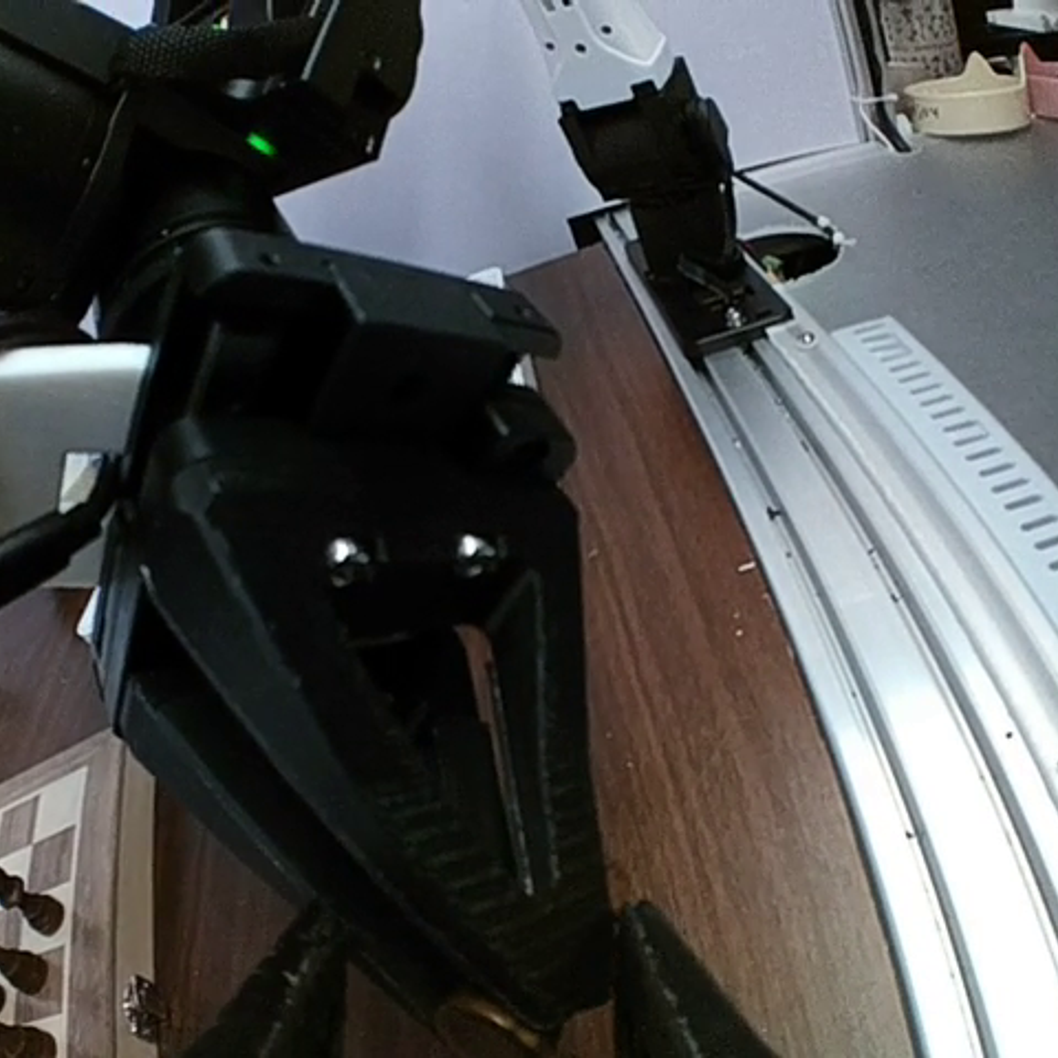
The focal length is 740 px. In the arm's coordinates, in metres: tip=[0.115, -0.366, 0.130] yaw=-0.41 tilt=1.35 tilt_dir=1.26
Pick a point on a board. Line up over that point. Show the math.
Board: pixel (69, 827)
Where the gripper would land: (482, 936)
Gap right in the picture ≈ -0.236 m
Gap up in the picture ≈ 0.102 m
Picture right, in the arm's axes = (cos(yaw), sin(yaw)) = (cos(-0.41), sin(-0.41)) = (0.917, -0.399)
Picture up, in the arm's axes = (-sin(yaw), cos(yaw)) = (0.399, 0.917)
Move = gap right × picture right + gap up × picture up = -0.236 × (0.917, -0.399) + 0.102 × (0.399, 0.917) = (-0.176, 0.188) m
Goal = tip + move = (0.115, -0.366) + (-0.176, 0.188) = (-0.061, -0.178) m
Distance to move = √((-0.176)² + 0.188²) = 0.258 m
Already lined up (within 0.02 m)? 0.258 ≥ 0.02, so no
